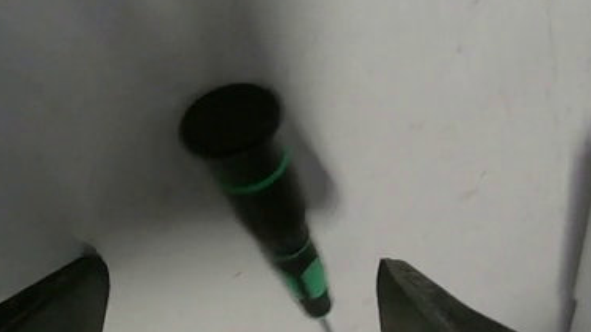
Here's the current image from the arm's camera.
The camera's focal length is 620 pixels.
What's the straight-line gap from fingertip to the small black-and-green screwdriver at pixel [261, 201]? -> About 0.030 m
